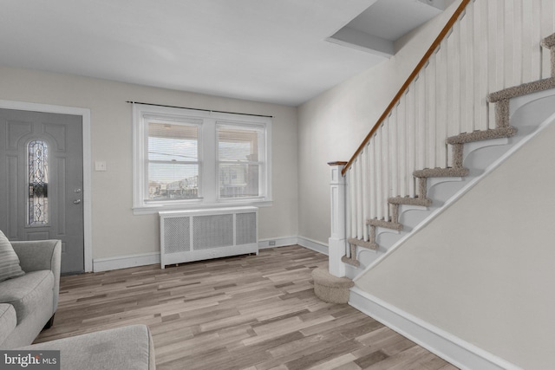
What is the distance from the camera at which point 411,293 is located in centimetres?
202

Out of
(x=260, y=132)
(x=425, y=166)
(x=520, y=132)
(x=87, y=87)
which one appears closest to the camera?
(x=520, y=132)

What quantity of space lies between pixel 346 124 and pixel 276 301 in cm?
253

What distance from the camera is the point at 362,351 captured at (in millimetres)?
1840

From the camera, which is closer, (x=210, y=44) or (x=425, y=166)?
(x=425, y=166)

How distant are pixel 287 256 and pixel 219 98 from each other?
9.03 feet

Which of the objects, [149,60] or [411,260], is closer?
[411,260]

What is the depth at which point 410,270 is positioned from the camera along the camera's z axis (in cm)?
203

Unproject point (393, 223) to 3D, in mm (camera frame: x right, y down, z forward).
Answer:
(908, 306, 2070)

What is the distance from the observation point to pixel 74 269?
3416 millimetres

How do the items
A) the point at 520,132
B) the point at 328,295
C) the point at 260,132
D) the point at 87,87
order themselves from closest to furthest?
1. the point at 520,132
2. the point at 328,295
3. the point at 87,87
4. the point at 260,132

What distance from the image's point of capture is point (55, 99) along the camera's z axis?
3.33 meters

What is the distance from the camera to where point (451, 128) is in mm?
1970

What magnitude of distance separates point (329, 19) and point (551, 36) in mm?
1532

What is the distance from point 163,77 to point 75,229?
7.46 feet

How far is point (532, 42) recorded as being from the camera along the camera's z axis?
5.39ft

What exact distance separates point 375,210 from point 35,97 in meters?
4.16

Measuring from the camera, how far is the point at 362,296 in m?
2.39

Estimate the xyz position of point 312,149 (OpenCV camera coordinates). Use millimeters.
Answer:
(601, -608, 4512)

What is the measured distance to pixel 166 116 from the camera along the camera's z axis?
3.93 m

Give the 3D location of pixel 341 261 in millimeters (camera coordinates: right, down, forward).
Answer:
(626, 750, 2592)

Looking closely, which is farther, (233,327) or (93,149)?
(93,149)

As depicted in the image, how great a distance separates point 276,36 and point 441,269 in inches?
96.3
